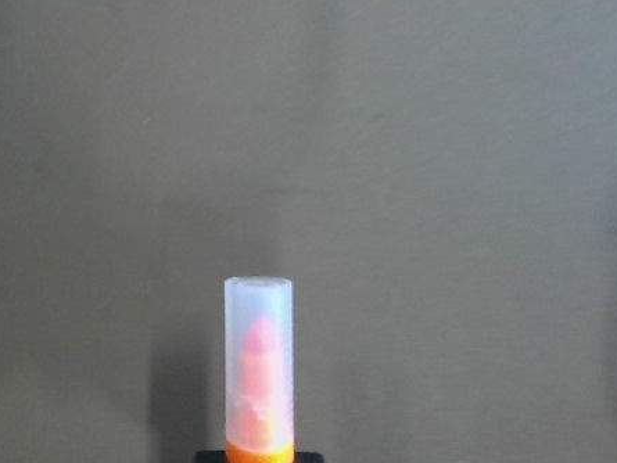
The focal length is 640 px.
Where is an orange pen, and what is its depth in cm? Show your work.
Location: (259, 426)
Endpoints: (227, 376), (292, 376)
Span in the image = 292 − 227 = 65 px
Actual span ≈ 1.5 cm
Depth = focal length × actual span / span in the image = 640 × 1.5 / 65 = 14.8 cm
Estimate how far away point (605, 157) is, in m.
0.189
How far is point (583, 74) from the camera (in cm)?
19.1
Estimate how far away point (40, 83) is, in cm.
18.4
